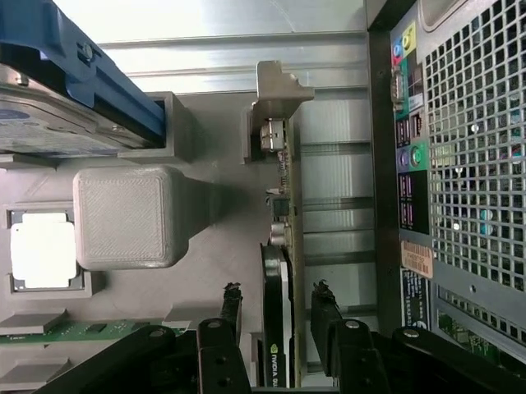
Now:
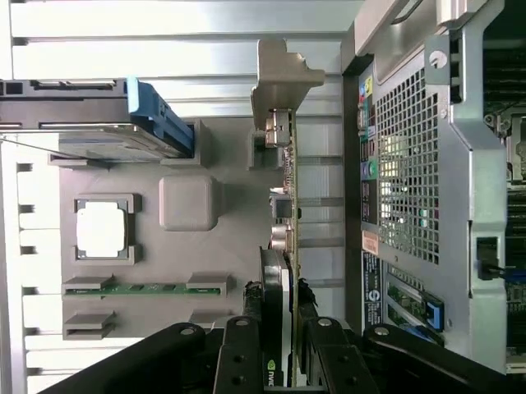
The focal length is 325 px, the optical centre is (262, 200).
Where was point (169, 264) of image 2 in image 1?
[141, 293]
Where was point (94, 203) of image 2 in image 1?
[35, 215]
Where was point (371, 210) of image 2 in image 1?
[418, 213]
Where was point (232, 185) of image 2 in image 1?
[222, 185]
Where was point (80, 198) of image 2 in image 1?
[16, 208]
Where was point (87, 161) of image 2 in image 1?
[14, 156]
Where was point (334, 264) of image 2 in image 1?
[361, 286]
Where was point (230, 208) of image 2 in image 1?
[223, 216]
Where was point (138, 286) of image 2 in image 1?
[98, 325]
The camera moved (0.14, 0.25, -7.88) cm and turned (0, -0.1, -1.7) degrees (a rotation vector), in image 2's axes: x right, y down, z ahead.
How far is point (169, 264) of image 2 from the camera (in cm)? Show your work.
Match in image 1: (141, 293)
Lens distortion: small
With the camera's turn undone = (141, 293) rotated by (0, 0.1, 1.7) degrees = (139, 289)
Disparity in x = 139 - 169 = -30 px
Pixels from centre = 139 - 262 = -123 px
Depth = (focal length · move right - pixels from centre · move ahead) / disparity = (325 · 0.14 - (-123) · (-7.88)) / (-30) = (45.5 - 969.24) / (-30) = -923.74 / (-30) = 30.8 cm
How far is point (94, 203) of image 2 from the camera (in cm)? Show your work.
Match in image 1: (35, 215)
Lens distortion: small
With the camera's turn undone = (35, 215) rotated by (0, 0.1, 1.7) degrees = (35, 208)
Disparity in x = 35 - 94 = -59 px
Pixels from centre = 35 - 262 = -227 px
Depth = (focal length · move right - pixels from centre · move ahead) / disparity = (325 · 0.14 - (-227) · (-7.88)) / (-59) = (45.5 - 1788.76) / (-59) = -1743.26 / (-59) = 29.5 cm
